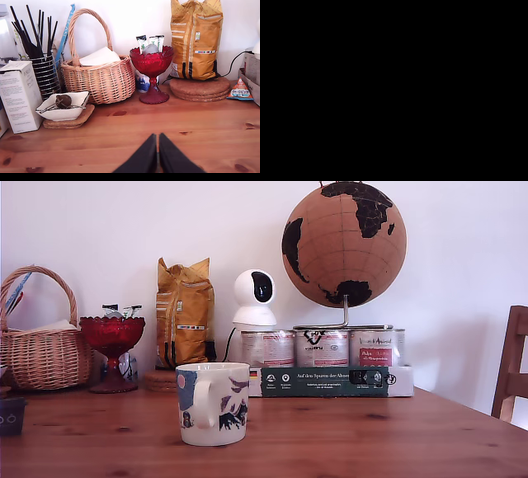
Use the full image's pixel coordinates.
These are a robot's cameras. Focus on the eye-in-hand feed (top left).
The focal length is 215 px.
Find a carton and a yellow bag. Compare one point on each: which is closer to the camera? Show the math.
Carton: at (19, 95), depth ≈ 46.9 cm
Yellow bag: at (195, 38), depth ≈ 61.4 cm
Comparison: 46.9 < 61.4
Closer to the camera: carton
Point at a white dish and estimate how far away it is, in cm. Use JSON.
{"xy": [63, 106], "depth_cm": 51.9}
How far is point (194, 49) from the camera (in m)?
0.624
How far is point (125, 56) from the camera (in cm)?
66.2
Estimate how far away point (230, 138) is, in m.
0.433
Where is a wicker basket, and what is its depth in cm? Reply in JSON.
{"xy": [97, 78], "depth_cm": 56.5}
